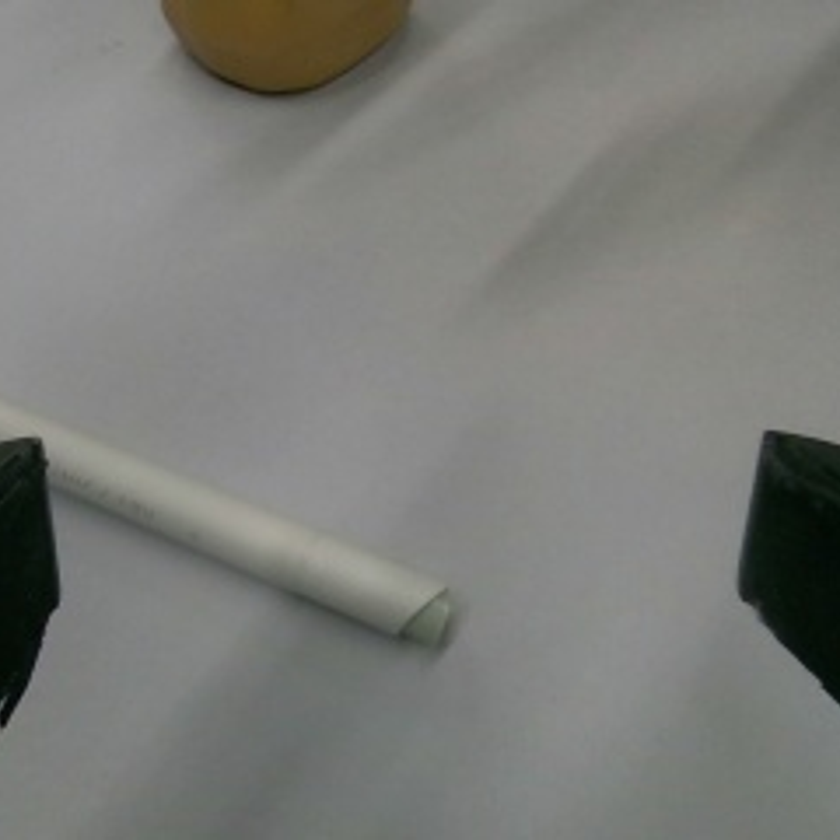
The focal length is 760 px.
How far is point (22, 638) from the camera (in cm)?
8.2
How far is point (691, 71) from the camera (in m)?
0.243
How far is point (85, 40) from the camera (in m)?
0.262
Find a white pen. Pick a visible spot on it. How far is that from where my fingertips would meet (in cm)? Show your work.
Where the fingertips would meet: at (384, 470), depth ≈ 11.4 cm
White pen: at (155, 505), depth ≈ 15.4 cm
Forward = object depth - fingertip depth = 15.4 - 11.4 = 4.0 cm
Right of the fingertips ≈ -4.3 cm
Down from the fingertips ≈ 1.0 cm
Total distance = sqrt(forward^2 + right^2 + down^2) = sqrt(4.0^2 + (-4.3)^2 + 1.0^2) = 6.0 cm
